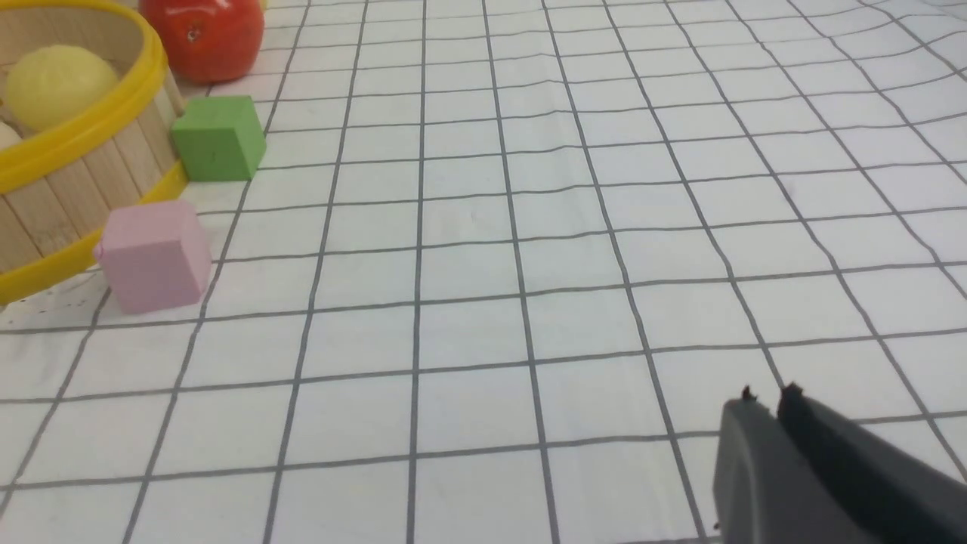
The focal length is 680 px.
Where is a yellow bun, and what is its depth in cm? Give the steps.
Position in the image: (57, 82)
Edge pixels: (10, 111), (98, 55)
Size in pixels = √((98 - 10)² + (111 - 55)²) = 104 px
Actual size ≈ 5.4 cm
Depth = focal length × actual size / size in pixels = 680 × 5.4 / 104 = 35.3 cm
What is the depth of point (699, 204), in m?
0.355
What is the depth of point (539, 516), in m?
0.232
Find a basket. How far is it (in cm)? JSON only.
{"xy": [67, 182], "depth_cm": 31.4}
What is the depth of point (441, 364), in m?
0.283
